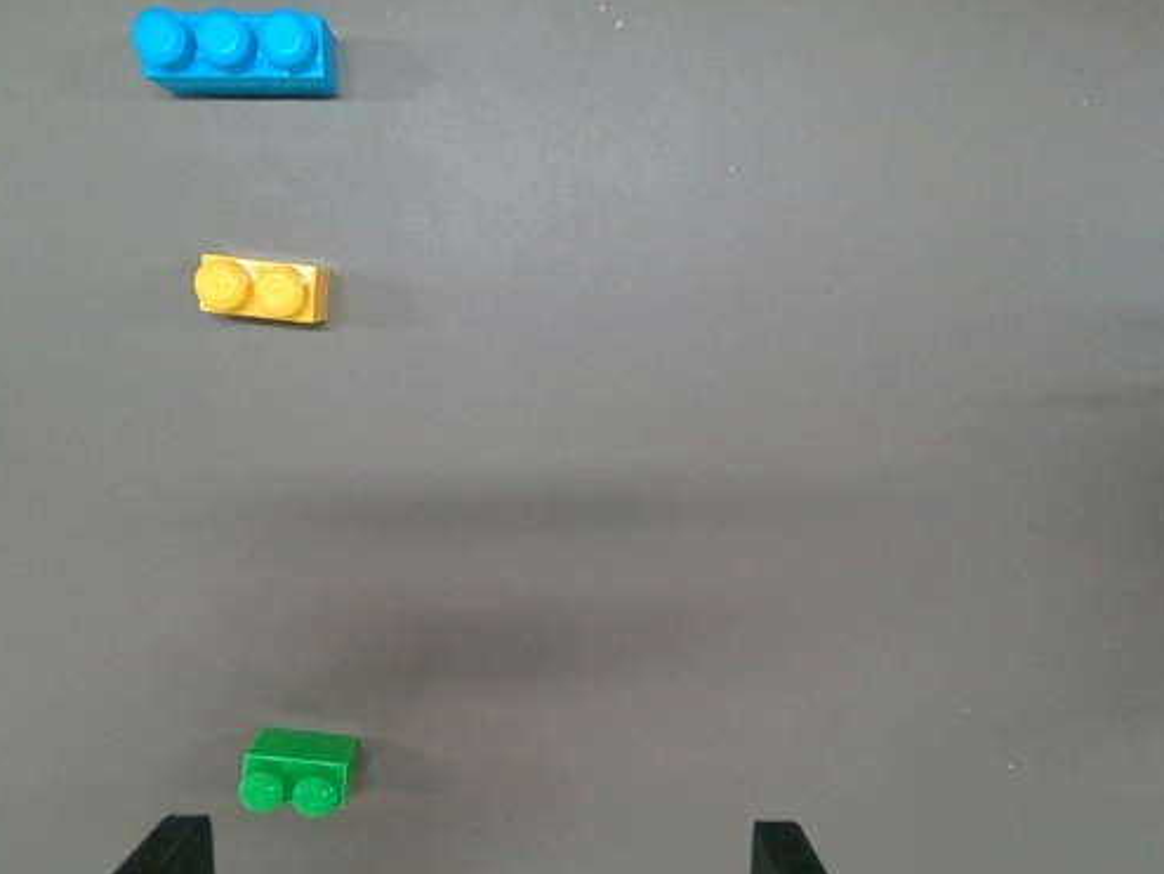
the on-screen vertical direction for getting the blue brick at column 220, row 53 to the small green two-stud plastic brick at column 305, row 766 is down
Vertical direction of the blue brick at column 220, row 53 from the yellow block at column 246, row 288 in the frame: up
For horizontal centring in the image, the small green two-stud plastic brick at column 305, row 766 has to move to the right.
